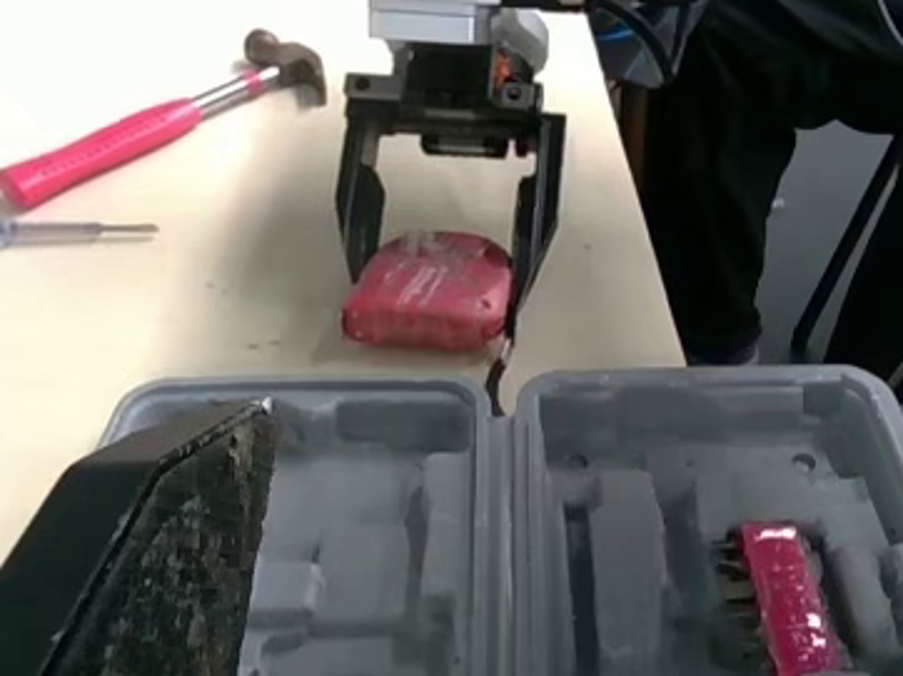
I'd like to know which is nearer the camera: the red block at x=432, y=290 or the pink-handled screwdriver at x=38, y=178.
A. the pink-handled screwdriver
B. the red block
B
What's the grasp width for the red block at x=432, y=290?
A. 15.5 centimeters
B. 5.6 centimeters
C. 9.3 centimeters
B
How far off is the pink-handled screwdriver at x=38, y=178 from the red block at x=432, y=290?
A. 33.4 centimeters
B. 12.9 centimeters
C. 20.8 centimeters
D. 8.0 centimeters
C
